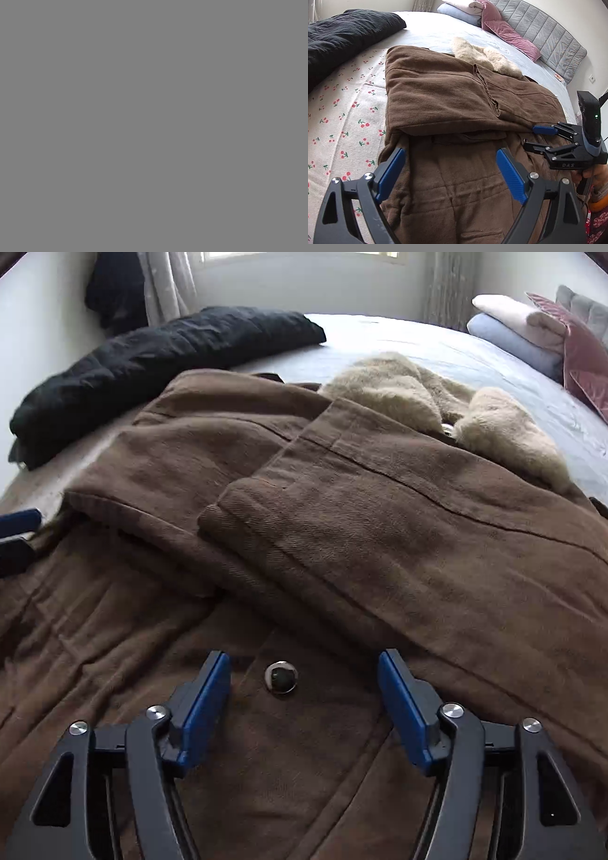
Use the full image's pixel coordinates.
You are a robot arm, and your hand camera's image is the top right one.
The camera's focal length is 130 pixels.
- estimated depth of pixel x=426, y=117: 0.147 metres
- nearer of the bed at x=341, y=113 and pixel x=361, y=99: the bed at x=341, y=113
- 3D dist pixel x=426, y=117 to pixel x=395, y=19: 0.504 metres
